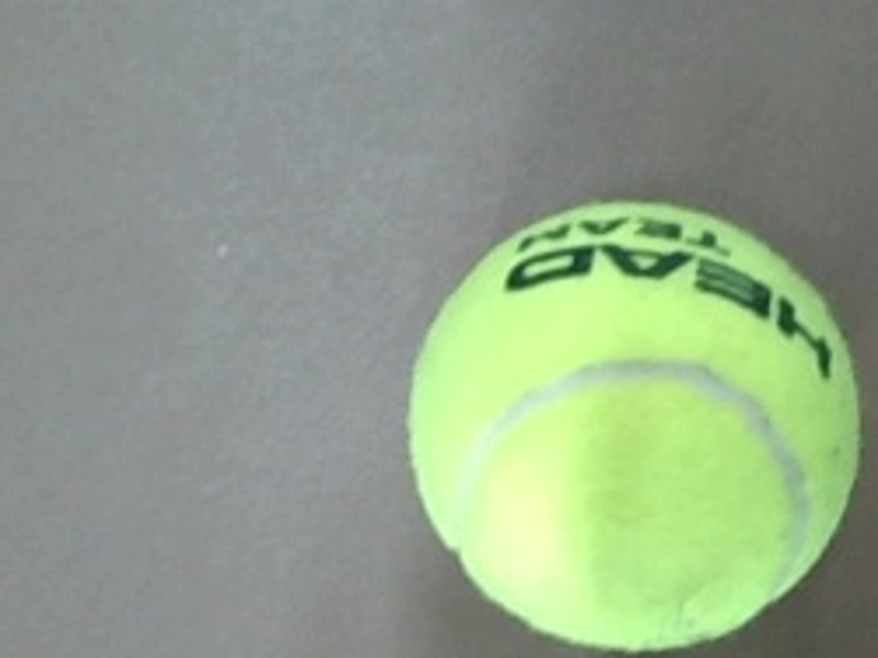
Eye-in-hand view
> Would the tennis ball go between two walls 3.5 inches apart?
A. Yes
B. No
A
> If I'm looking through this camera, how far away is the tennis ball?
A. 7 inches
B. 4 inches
A
